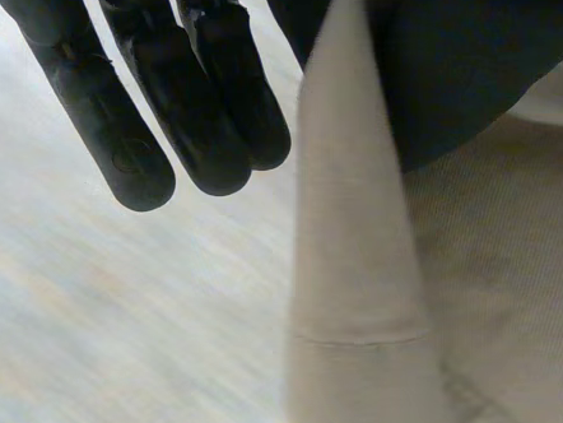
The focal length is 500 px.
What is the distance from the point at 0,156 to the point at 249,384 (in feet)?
1.250

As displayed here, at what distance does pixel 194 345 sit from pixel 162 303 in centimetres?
6.0

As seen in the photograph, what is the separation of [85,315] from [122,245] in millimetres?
87

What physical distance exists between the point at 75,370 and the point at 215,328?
0.522 ft

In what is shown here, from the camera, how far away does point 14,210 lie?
0.551m

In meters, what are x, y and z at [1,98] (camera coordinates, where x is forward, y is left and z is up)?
(0.556, 0.317, 0.128)

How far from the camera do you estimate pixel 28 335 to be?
21.41 inches

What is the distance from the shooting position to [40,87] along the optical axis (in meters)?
0.564

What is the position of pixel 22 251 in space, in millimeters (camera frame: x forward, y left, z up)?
(549, 288, -45)

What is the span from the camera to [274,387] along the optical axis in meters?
0.579

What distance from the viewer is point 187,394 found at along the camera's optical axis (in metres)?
0.564

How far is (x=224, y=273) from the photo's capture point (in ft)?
1.905

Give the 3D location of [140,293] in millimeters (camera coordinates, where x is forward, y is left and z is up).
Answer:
(565, 159, -93)

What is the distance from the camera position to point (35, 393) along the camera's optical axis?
54.1 cm

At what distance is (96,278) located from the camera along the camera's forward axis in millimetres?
559

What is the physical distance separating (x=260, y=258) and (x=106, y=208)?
18.6 cm

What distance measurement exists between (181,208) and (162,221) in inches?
1.03

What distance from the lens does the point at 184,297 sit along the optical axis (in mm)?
572
